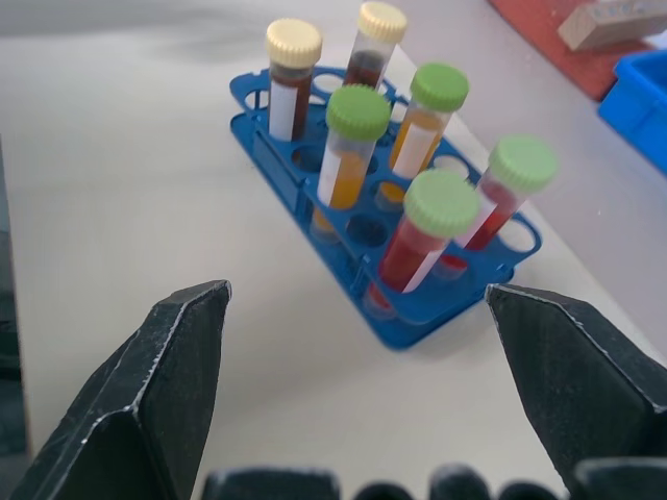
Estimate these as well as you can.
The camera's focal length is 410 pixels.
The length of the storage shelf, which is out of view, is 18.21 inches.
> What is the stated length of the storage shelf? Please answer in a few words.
18.21 inches
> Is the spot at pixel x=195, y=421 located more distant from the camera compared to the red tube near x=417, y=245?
No.
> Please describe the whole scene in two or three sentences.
A blue rack holding six capped tubes of coloured liquid stands on a pale surface, with two dark gripper fingers visible in the foreground. Four of the tubes have green caps and two have cream caps. Part of a blue container and a light-coloured block on a reddish surface appear at the upper right.
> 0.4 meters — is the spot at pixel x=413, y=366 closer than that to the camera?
Yes.
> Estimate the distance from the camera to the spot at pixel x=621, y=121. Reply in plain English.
Looks like 0.433 meters.
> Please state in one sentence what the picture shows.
The picture shows a robotic or hand-held gripper facing a blue rack of capped tubes on a pale surface.
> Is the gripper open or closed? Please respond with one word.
Open
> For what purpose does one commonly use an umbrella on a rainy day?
One commonly uses an umbrella to stay dry in the rain.
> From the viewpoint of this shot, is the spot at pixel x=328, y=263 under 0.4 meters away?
Yes.
